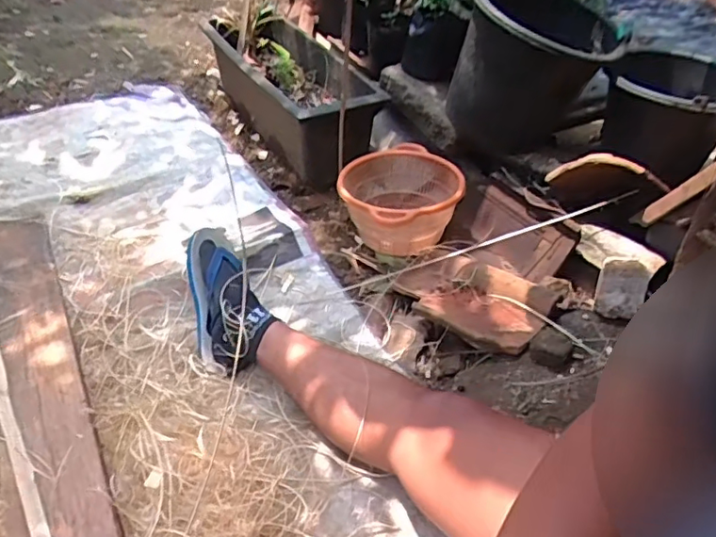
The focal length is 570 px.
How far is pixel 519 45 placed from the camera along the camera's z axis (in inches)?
37.72

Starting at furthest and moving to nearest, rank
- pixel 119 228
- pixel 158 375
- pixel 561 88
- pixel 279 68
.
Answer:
pixel 279 68 → pixel 119 228 → pixel 561 88 → pixel 158 375

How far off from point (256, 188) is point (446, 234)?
0.441 metres

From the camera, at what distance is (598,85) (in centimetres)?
129.4

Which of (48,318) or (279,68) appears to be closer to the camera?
(48,318)

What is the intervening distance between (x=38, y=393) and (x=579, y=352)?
0.790 meters

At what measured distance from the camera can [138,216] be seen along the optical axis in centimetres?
124.7

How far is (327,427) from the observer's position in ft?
2.526

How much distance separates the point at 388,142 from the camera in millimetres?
1389

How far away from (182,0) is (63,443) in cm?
195.3

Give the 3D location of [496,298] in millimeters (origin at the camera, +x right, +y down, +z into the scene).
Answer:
(247, 53, 1002)

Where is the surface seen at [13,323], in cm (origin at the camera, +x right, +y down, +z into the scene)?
(-53.2, 8.5, 90.1)

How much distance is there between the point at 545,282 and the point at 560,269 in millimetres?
35

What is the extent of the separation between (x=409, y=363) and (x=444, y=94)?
649 millimetres

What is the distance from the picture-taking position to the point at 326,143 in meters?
1.227

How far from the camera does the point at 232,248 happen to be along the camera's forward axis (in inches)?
43.04

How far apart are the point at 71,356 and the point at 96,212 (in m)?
0.510

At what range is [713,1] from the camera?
2.123 m

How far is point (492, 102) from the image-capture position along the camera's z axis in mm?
1125

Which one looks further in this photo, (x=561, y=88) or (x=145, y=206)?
(x=145, y=206)

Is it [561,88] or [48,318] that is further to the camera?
[561,88]

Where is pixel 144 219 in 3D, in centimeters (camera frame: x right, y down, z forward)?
(-45.7, -10.4, 124.0)

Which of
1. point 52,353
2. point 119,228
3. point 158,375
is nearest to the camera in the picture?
point 52,353
